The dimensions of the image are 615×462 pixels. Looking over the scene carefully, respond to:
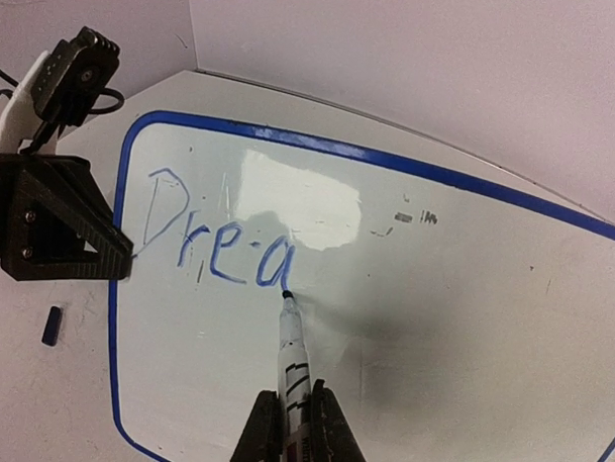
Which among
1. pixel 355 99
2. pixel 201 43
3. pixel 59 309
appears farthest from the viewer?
pixel 201 43

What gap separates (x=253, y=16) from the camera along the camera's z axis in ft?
1.919

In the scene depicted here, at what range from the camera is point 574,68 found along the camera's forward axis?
33.9 centimetres

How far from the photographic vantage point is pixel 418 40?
1.502ft

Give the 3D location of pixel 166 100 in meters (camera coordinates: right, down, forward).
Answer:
(-0.272, -0.253, 0.604)

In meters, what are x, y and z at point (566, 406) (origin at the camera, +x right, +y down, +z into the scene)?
(0.132, 0.088, 0.127)

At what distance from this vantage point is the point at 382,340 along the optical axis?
13.6cm

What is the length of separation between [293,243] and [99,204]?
0.108m

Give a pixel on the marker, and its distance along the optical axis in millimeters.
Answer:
[291, 341], 116 millimeters

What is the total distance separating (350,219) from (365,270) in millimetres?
20

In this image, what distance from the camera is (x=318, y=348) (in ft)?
0.466

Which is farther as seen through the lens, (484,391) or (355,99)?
(355,99)

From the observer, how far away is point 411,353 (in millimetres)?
135

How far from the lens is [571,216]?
0.110 meters

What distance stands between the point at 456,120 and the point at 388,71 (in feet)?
0.451

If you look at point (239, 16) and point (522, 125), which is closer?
point (522, 125)

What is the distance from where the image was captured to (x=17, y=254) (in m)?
0.142

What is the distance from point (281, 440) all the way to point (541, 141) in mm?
546
